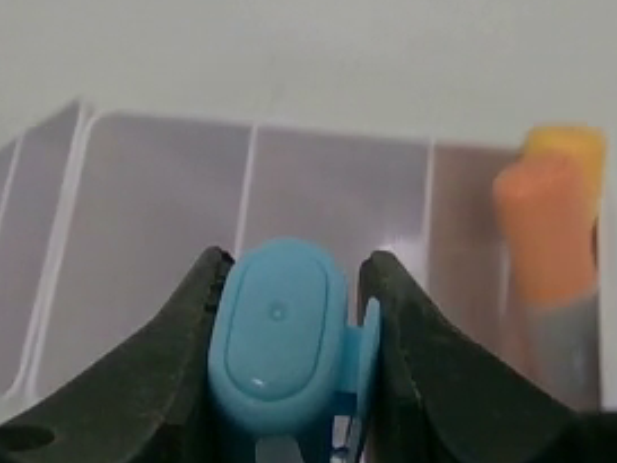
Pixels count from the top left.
The estimated depth of the spot at (279, 102) from the camera is 41.4 centimetres.
Looking through the camera, the spot at (1, 105) is about 49.9 centimetres away.
The distance from the camera to the spot at (50, 274) comes out to 26.0 centimetres.
Of the spot at (326, 303) and the spot at (403, 5), the one farther from the camera is the spot at (403, 5).
Going straight from the spot at (50, 274) to the spot at (403, 5) covers 21.9 centimetres.
Looking through the camera, the spot at (267, 427) is about 10.0 centimetres away.
Relative to the camera, the spot at (559, 324) sits at a depth of 25.7 centimetres.
